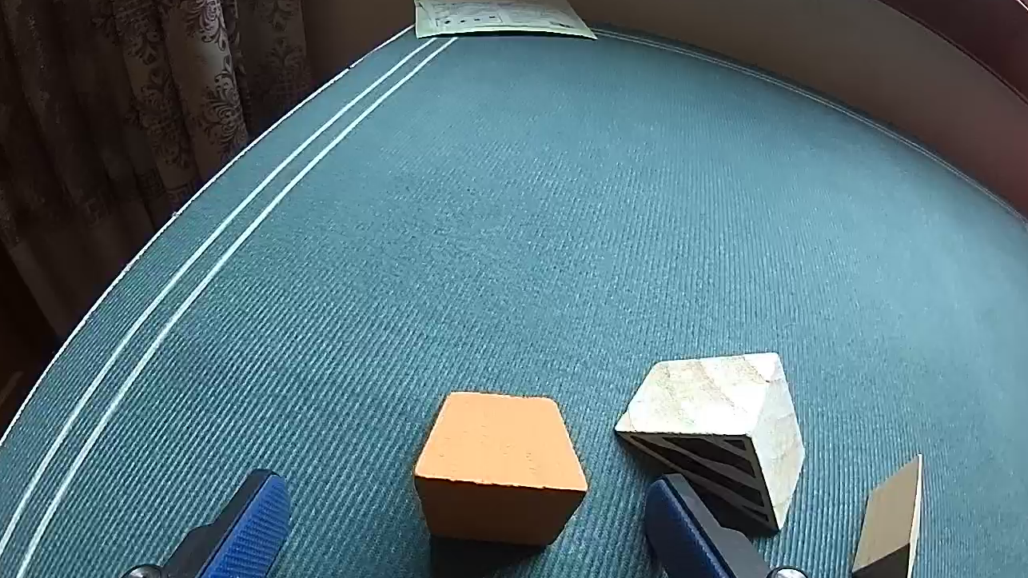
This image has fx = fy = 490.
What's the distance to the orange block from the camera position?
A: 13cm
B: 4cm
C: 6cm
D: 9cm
D: 9cm
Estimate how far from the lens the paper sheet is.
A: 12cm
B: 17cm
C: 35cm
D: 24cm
C: 35cm
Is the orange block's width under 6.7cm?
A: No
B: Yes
B: Yes
